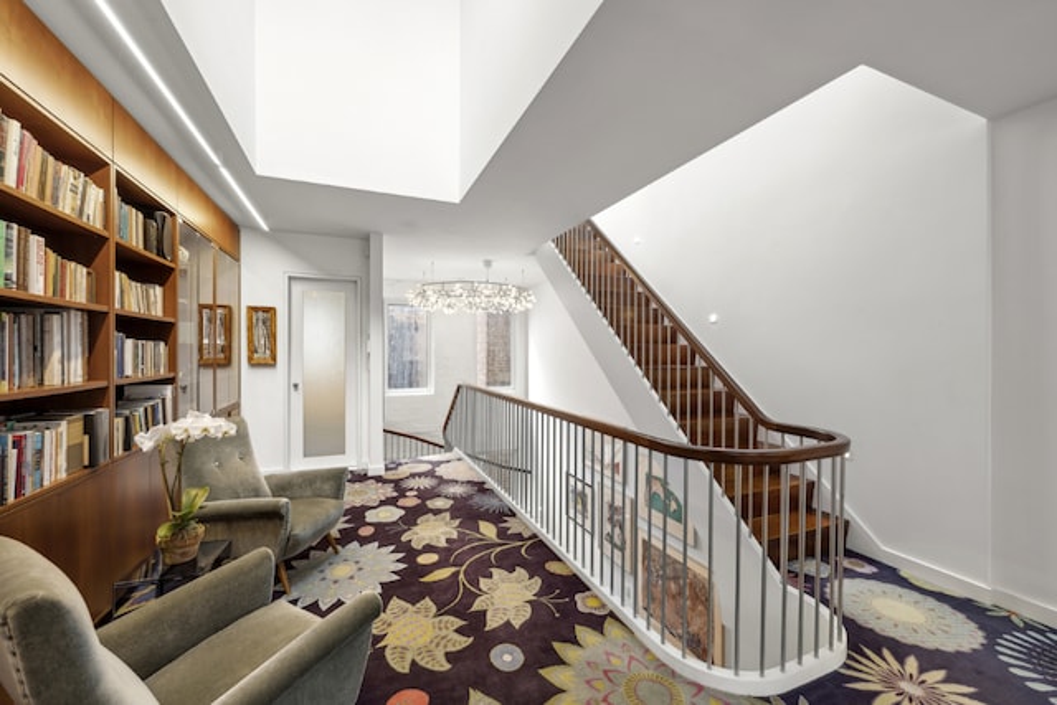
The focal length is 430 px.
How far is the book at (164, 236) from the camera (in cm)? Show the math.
Opposite edges: (164, 211), (165, 259)
Real size: about 30.4 cm
Size in pixels = sqrt((165 - 164)^2 + (259 - 211)^2) = 48 px
Depth = focal length * real size / size in pixels = 430 * 30.4 / 48 = 272.3 cm
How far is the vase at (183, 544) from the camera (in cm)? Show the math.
Opposite edges: (159, 554), (204, 531)
Real size: about 20.2 cm
Size in pixels = sqrt((204 - 159)^2 + (554 - 531)^2) = 51 px
Depth = focal length * real size / size in pixels = 430 * 20.2 / 51 = 170.3 cm
